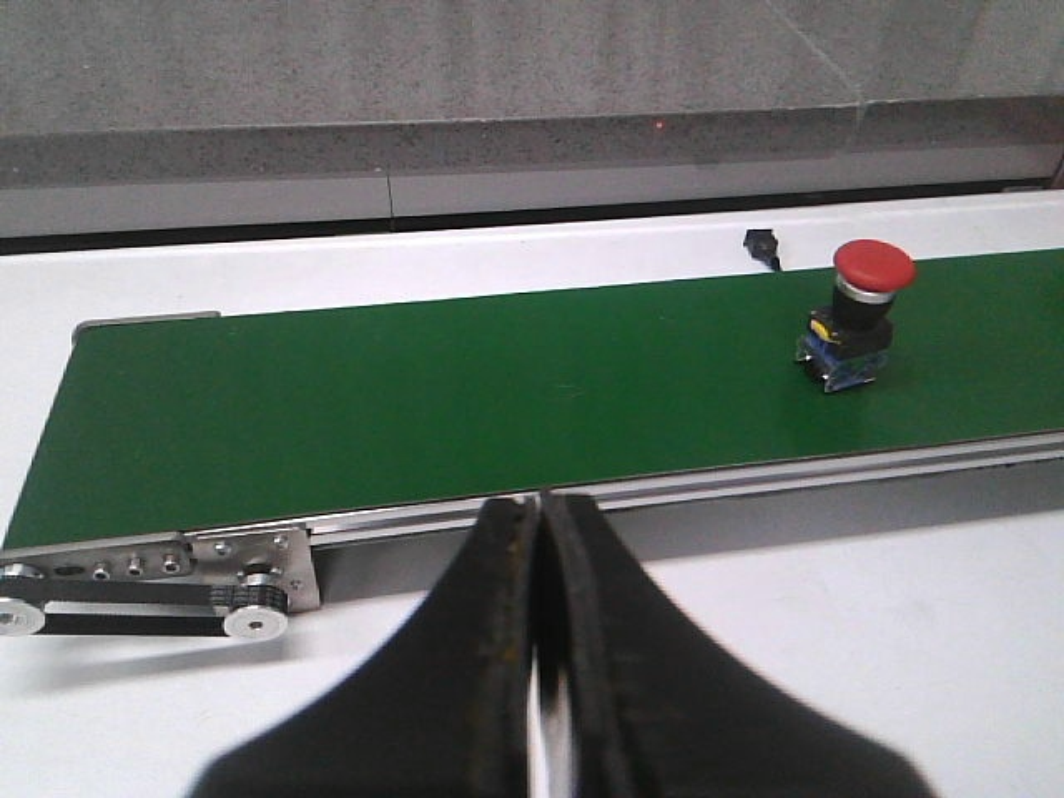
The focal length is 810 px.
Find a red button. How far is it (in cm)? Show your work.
Position in the image: (870, 265)
Endpoints: (835, 266), (913, 266)
Size in the image = 913 - 835 = 78 px
True size ~ 3.6 cm
Distance = focal length * true size / size in the image = 810 * 3.6 / 78 = 37.4 cm
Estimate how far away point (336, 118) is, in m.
0.590
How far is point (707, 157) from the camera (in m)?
0.647
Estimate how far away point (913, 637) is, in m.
0.407
